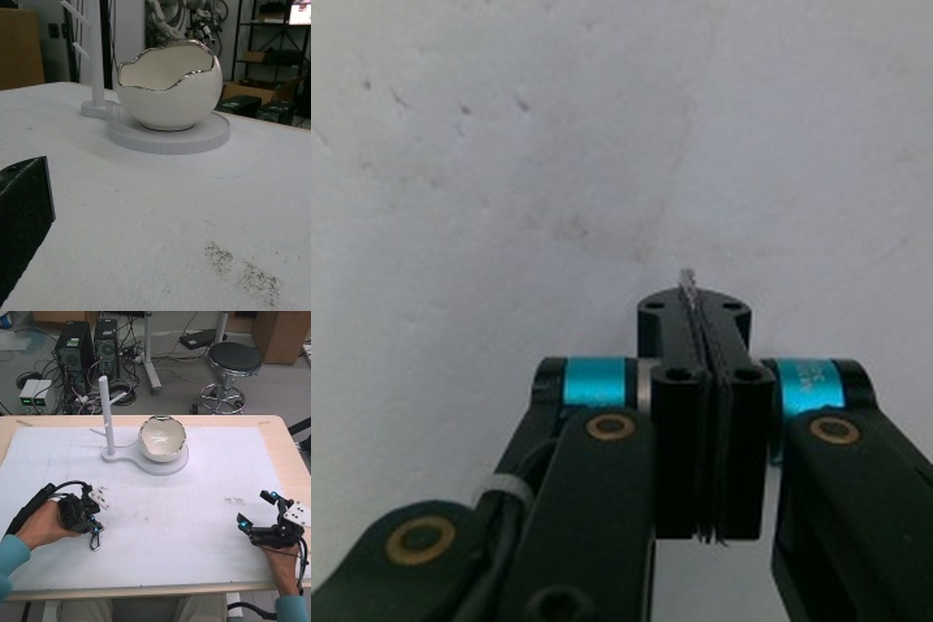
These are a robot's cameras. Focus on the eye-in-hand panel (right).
Question: Could you check which is nearer to the camera, pixel (856, 413) or pixel (437, 58)? Reply in plain English.
Answer: Pixel (856, 413), I think.

Question: how far is it pixel (465, 81) to pixel (752, 569)
In cm, please. No need to be exact. Reply in plain English.
Answer: Close to 13cm.

Question: Let me know the depth of pixel (465, 81). In cm, please. No need to be exact. Reply in plain English.
Answer: 14cm from the camera.

Question: Depth to pixel (752, 569), please. In cm, please. No need to be exact. Reply in plain English.
Answer: I'd estimate 13cm.

Question: For the log: distance between pixel (644, 88) and pixel (856, 413)? In cm, please. No need to be exact. Reply in plain English.
Answer: I'd say 9cm.

